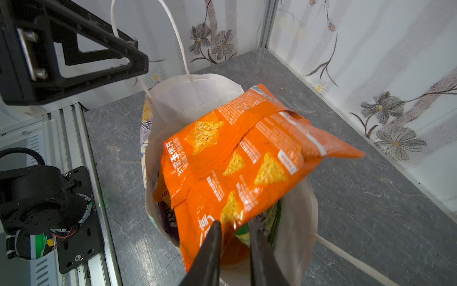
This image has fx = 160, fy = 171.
To line up with the gripper, the green packet located at column 270, row 217 should be shifted sideways, as seen in the image, to the left.
To line up with the orange packet located at column 202, row 145, the gripper should sidestep left.
Looking at the image, the green packet located at column 270, row 217 is positioned relative to the orange packet located at column 202, row 145 in this vertical direction: down.
